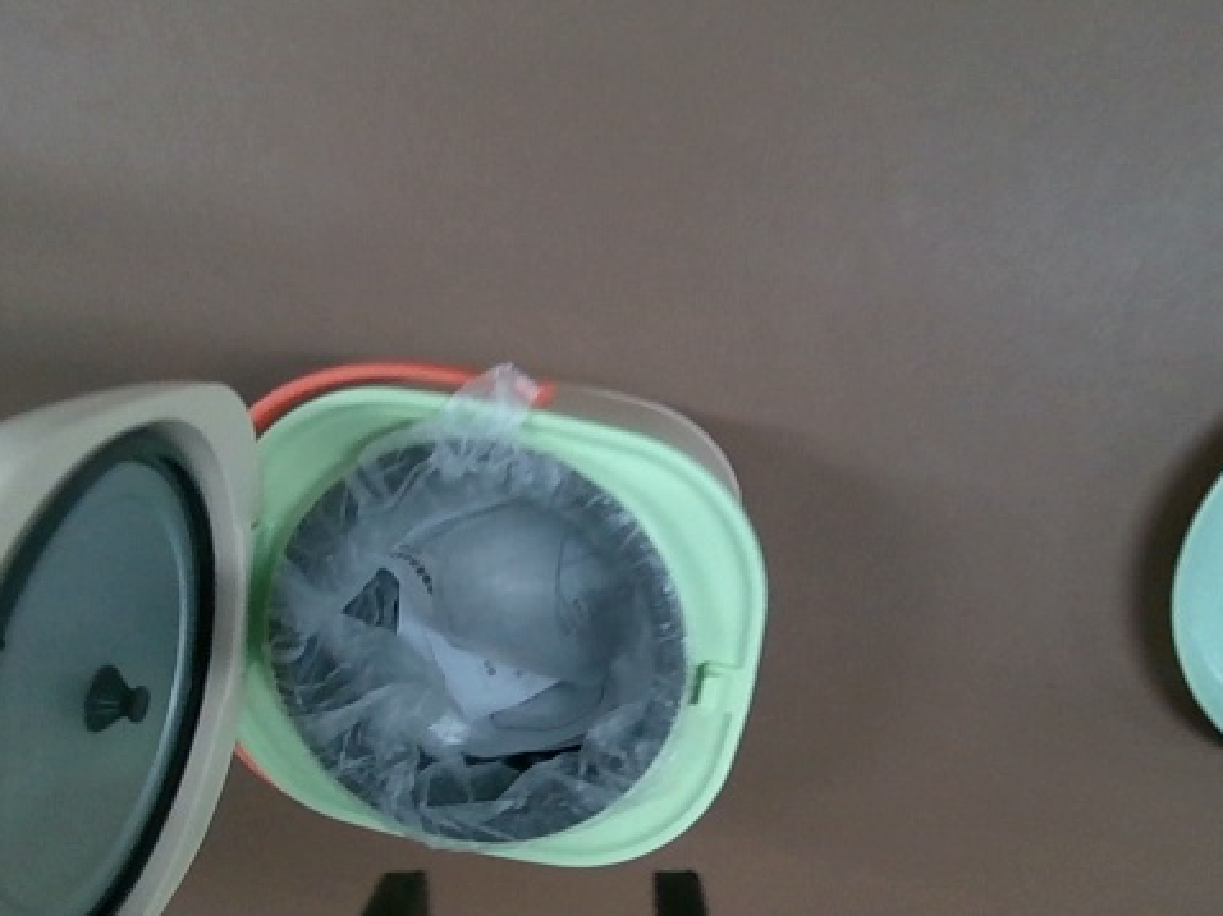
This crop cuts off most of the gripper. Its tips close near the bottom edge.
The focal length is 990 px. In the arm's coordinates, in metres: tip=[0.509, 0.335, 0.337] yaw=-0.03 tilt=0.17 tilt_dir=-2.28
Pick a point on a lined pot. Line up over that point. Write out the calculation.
Lined pot: pixel (484, 633)
Where the gripper would land: (636, 593)
Offset right in the picture ≈ -0.051 m
Offset up in the picture ≈ -0.017 m
Picture right, in the arm's axes = (cos(yaw), sin(yaw)) = (cos(-0.03), sin(-0.03)) = (1.000, -0.030)
Picture up, in the arm's axes = (-sin(yaw), cos(yaw)) = (0.030, 1.000)
Move = offset right · picture right + offset up · picture up = -0.051 · (1.000, -0.030) + (-0.017) · (0.030, 1.000) = (-0.052, -0.015) m
New position = tip + move = (0.509, 0.335) + (-0.052, -0.015) = (0.457, 0.320) m
Length of the move = √((-0.052)² + (-0.015)²) = 0.054 m
Lined up to begin with (within 0.02 m)? 0.054 ≥ 0.02, so no
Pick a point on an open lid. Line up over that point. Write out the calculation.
Open lid: pixel (37, 710)
Where the gripper would land: (636, 593)
Offset right in the picture ≈ -0.144 m
Offset up in the picture ≈ -0.006 m
Picture right, in the arm's axes = (cos(yaw), sin(yaw)) = (cos(-0.03), sin(-0.03)) = (1.000, -0.030)
Picture up, in the arm's axes = (-sin(yaw), cos(yaw)) = (0.030, 1.000)
Move = offset right · picture right + offset up · picture up = -0.144 · (1.000, -0.030) + (-0.006) · (0.030, 1.000) = (-0.144, -0.002) m
New position = tip + move = (0.509, 0.335) + (-0.144, -0.002) = (0.365, 0.333) m
Length of the move = √((-0.144)² + (-0.002)²) = 0.144 m
Lined up to begin with (within 0.02 m)? 0.144 ≥ 0.02, so no
